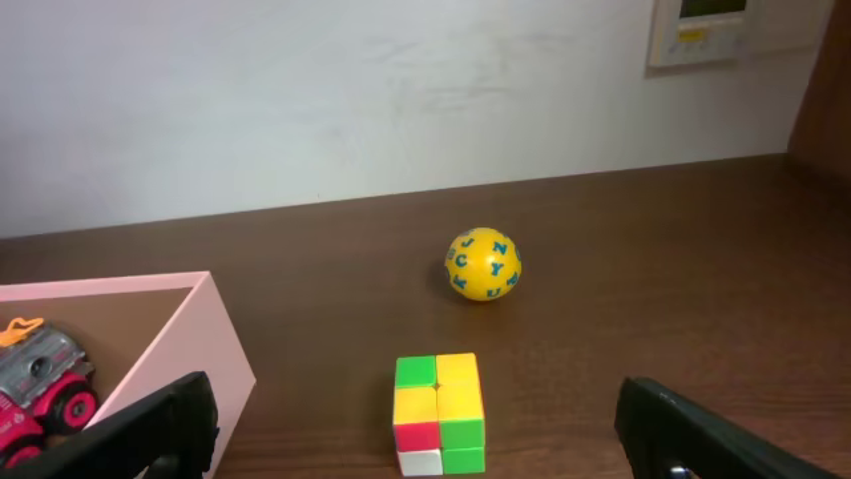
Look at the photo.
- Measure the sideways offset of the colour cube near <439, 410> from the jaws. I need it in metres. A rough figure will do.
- 0.01 m right
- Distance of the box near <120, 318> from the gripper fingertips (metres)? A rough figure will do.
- Approx. 0.29 m
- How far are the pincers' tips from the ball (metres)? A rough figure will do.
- Approx. 0.27 m
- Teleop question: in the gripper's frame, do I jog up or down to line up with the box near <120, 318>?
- Down
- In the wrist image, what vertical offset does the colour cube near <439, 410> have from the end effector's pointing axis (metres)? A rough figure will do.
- 0.11 m down
